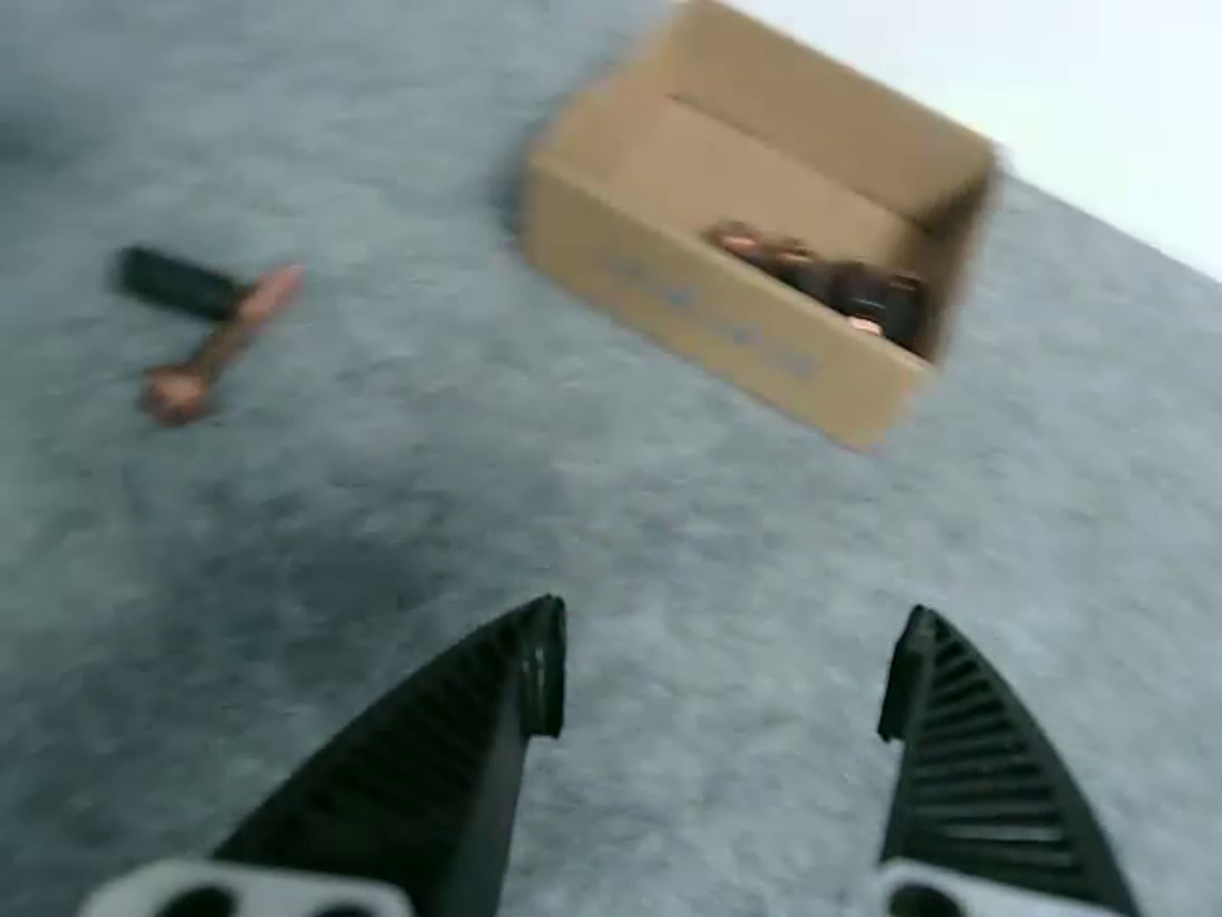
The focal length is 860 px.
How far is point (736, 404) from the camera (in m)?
0.308
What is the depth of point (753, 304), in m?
0.292
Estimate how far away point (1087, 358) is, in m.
0.362
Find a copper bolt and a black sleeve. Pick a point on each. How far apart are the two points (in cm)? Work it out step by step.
Copper bolt: at (216, 352), depth ~ 26.8 cm
Black sleeve: at (178, 285), depth ~ 27.3 cm
Gap across the image ~ 2.6 cm
Depth gap = 27.3 - 26.8 = 0.5 cm
Distance = sqrt(gap across the image**2 + depth gap**2) = sqrt(2.6**2 + 0.5**2) = 2.6 cm
